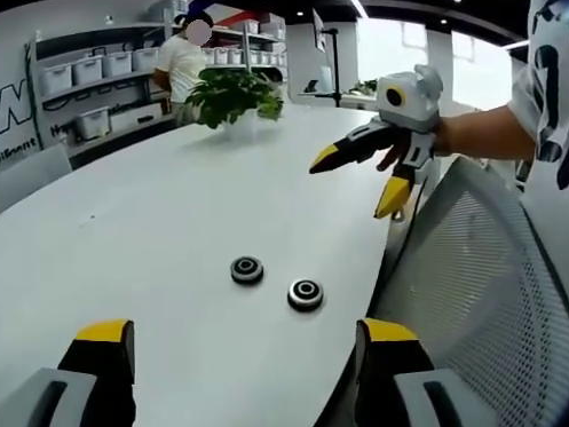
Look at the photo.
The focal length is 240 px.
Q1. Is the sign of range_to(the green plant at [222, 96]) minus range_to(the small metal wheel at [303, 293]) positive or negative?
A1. Positive

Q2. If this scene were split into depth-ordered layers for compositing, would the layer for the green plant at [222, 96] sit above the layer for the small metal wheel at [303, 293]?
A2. No

